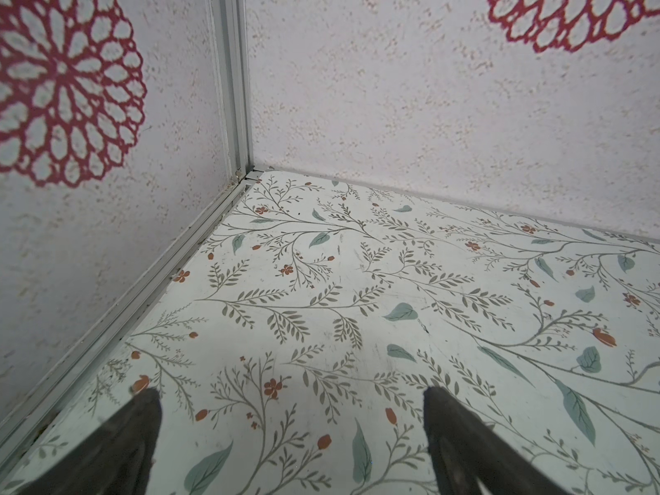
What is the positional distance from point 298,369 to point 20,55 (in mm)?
287

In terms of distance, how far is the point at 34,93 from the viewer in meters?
0.174

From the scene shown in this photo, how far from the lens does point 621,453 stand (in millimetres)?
210

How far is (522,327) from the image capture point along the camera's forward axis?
0.274m

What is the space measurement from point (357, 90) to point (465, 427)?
40.6 cm

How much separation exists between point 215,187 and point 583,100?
497mm

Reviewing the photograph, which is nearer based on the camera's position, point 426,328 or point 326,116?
point 426,328

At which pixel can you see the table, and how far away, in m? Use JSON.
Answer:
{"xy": [351, 279], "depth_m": 0.292}

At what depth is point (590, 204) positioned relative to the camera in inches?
17.01

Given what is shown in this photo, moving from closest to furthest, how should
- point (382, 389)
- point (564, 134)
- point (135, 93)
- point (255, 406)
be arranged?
1. point (255, 406)
2. point (382, 389)
3. point (135, 93)
4. point (564, 134)

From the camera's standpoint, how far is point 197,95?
1.162ft

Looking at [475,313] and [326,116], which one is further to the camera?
[326,116]

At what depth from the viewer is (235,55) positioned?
37.7 centimetres

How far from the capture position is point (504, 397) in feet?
0.737

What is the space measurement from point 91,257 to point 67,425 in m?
0.146

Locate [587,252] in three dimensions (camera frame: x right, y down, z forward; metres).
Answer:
(0.295, 0.005, 0.364)

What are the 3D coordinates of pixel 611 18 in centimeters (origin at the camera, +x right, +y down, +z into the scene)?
(28.2, -21.7, 32.0)

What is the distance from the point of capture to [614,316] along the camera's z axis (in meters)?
0.297
